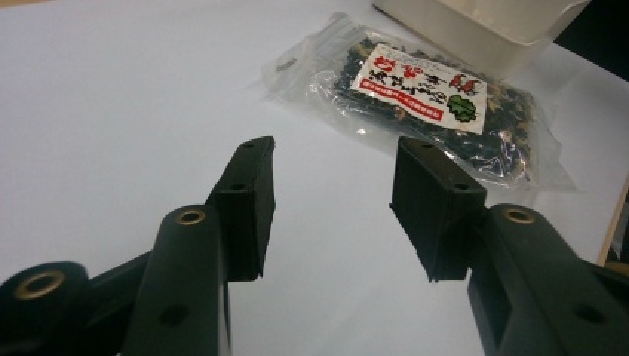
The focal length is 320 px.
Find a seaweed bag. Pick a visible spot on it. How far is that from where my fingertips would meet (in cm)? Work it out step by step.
Where the fingertips would meet: at (328, 164), depth ≈ 10.8 cm
Seaweed bag: at (389, 91), depth ≈ 29.4 cm
Forward = object depth - fingertip depth = 29.4 - 10.8 = 18.6 cm
Right of the fingertips ≈ 6.4 cm
Down from the fingertips ≈ -7.5 cm
Straight-line distance = sqrt(forward^2 + right^2 + down^2) = sqrt(18.6^2 + 6.4^2 + (-7.5)^2) = 21.1 cm
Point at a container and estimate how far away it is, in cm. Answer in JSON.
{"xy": [491, 33], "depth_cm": 34.9}
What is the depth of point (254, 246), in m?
0.084
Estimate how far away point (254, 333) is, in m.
0.167
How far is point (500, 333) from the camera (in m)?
0.065
